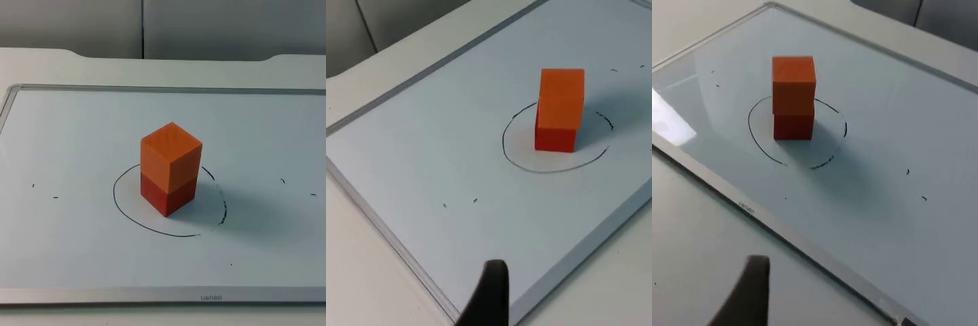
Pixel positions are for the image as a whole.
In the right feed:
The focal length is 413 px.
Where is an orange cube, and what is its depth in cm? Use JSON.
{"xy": [793, 82], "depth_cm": 46.5}
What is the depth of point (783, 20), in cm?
75.2
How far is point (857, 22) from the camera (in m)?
0.764
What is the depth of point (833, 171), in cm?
51.0
